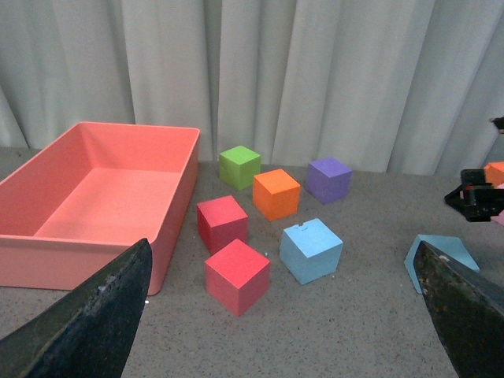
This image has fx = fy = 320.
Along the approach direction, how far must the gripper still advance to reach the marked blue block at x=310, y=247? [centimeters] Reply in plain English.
In the gripper's forward direction, the gap from the tips to the marked blue block at x=310, y=247 measures 25.0 cm.
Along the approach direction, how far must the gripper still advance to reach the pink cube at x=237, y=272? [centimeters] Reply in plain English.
In the gripper's forward direction, the gap from the tips to the pink cube at x=237, y=272 measures 20.2 cm.
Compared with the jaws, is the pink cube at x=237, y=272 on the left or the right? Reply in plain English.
To reach the pink cube at x=237, y=272, the hand has to go left.
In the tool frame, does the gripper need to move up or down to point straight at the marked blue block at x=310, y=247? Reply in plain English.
In the gripper frame, the vertical direction toward the marked blue block at x=310, y=247 is down.
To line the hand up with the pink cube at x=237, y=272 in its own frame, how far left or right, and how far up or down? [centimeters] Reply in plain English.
To center the pink cube at x=237, y=272 on the tool axis, the gripper moves 2.5 cm left and 20.0 cm down.
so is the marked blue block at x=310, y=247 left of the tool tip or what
No
